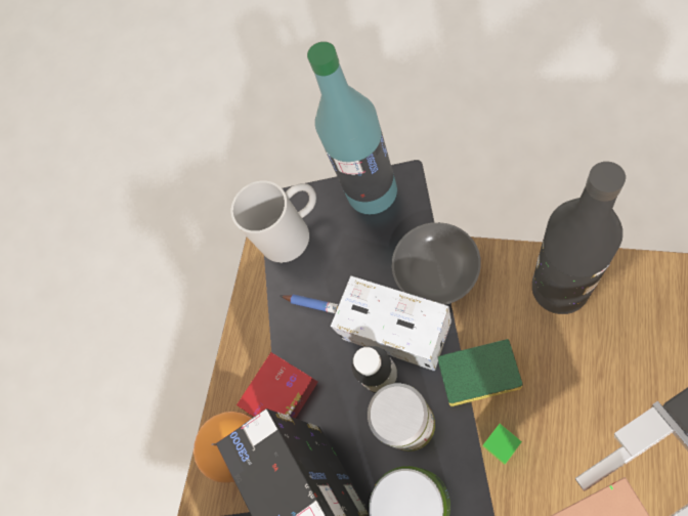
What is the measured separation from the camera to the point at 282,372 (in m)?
0.760

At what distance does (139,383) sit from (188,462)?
26.2cm

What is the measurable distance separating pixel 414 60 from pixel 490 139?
379 mm

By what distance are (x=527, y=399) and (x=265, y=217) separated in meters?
0.446

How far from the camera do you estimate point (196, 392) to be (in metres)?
1.558

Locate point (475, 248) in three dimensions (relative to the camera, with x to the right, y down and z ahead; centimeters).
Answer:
(17.8, -1.3, 76.5)

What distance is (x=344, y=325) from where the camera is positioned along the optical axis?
716mm

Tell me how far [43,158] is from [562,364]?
183.8 cm

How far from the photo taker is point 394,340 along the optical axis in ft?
2.279

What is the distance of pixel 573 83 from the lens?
1.649 meters

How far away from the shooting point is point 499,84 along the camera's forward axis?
170.2cm

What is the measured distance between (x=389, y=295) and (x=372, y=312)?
0.031 metres

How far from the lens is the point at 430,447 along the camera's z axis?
71.3 centimetres

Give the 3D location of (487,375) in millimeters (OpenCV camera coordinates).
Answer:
(178, 145, 701)

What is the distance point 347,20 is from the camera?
6.280ft

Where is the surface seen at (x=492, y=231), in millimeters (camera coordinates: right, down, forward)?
(405, -71, 1539)

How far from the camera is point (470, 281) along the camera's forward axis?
0.760 metres

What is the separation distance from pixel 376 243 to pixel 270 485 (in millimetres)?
389
